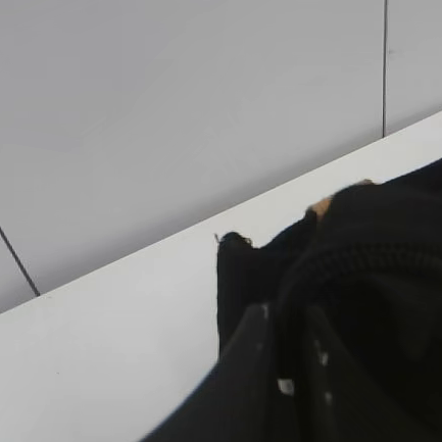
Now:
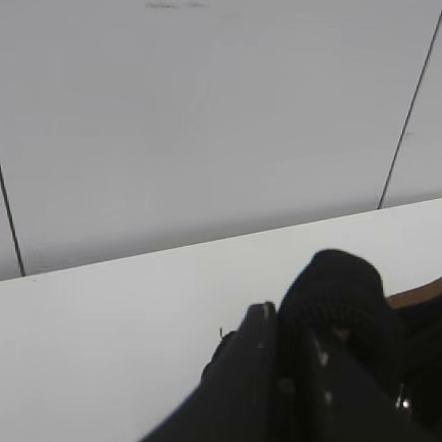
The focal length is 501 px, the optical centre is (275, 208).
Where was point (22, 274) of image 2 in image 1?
[36, 293]
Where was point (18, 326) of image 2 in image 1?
[40, 344]
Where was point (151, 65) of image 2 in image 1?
[97, 37]
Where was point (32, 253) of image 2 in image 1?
[42, 272]
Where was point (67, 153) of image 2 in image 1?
[40, 155]
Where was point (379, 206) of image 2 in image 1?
[383, 134]
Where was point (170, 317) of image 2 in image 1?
[194, 296]
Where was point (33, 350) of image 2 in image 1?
[60, 364]
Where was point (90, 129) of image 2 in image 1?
[55, 122]
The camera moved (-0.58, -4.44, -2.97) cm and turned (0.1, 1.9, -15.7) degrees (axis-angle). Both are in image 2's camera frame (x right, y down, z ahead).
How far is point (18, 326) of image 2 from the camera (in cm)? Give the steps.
In image 1: (40, 344)
Lens distortion: small
Corrected for the turn = (40, 344) rotated by (-0.1, -1.9, 15.7) degrees = (-9, 275)
Parallax in y = 275 − 326 = -51 px
Pixels from centre = 275 − 208 = 67 px
Depth = (focal length × move down − pixels from centre × move ahead) / parallax = (501 × (-4.44) − 67 × (-2.97)) / (-51) = (-2224.44 − (-198.99)) / (-51) = -2025.45 / (-51) = 39.7 cm
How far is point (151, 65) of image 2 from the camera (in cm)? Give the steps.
In image 1: (97, 37)
Lens distortion: small
Corrected for the turn = (97, 37) rotated by (-0.1, -1.9, 15.7) degrees = (132, -8)
Parallax in y = -8 − 65 = -73 px
Pixels from centre = -8 − 208 = -216 px
Depth = (focal length × move down − pixels from centre × move ahead) / parallax = (501 × (-4.44) − (-216) × (-2.97)) / (-73) = (-2224.44 − 641.52) / (-73) = -2865.96 / (-73) = 39.3 cm
